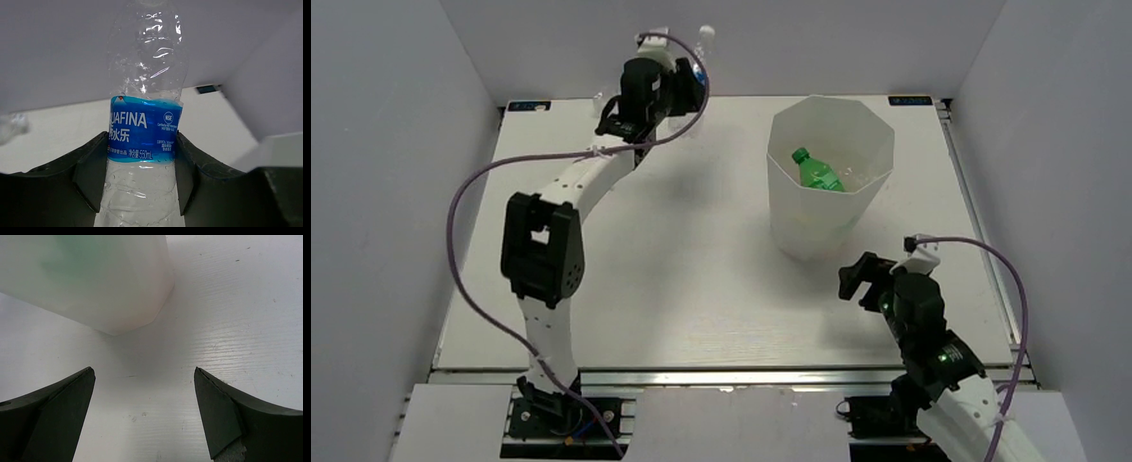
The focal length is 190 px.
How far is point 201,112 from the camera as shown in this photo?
64.6 cm

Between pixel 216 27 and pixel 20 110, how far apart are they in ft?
1.704

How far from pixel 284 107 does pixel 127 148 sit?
675mm

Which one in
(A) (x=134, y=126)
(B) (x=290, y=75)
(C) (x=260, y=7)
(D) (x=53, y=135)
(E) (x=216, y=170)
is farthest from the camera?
(B) (x=290, y=75)

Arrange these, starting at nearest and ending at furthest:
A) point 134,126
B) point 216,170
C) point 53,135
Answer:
point 216,170, point 134,126, point 53,135

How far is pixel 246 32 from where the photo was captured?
54.2cm

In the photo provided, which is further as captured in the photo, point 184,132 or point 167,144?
point 184,132

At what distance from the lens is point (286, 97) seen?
1.968 feet

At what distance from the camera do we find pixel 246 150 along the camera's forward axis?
2.036 ft

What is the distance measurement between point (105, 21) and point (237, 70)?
1.907 ft

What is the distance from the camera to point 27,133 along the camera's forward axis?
1.365ft

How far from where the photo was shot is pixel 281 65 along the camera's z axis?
0.597 m

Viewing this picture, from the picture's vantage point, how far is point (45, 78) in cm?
38.2

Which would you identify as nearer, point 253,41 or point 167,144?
point 167,144

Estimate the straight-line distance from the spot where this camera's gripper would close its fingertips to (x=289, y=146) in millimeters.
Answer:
223

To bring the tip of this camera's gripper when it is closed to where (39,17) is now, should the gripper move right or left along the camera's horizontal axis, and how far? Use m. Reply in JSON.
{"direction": "left", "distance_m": 0.161}

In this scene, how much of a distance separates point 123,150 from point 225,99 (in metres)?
0.695

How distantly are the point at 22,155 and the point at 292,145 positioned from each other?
1.595 feet

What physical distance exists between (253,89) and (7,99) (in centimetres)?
75.4

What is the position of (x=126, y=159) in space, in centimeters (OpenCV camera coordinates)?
(-1.4, 3.0, 12.6)

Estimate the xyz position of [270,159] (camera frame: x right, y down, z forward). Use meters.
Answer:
(0.154, 0.055, 0.231)

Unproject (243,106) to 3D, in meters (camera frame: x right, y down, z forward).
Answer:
(0.377, -0.036, 0.732)

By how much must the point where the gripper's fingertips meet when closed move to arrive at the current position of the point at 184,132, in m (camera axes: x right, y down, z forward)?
(0.119, 0.035, 0.424)

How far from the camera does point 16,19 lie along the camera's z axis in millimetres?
272

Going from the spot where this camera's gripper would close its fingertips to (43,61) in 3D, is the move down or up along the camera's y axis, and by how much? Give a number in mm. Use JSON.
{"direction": "up", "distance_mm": 119}

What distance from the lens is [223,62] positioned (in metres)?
0.638

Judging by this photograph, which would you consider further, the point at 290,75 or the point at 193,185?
the point at 290,75
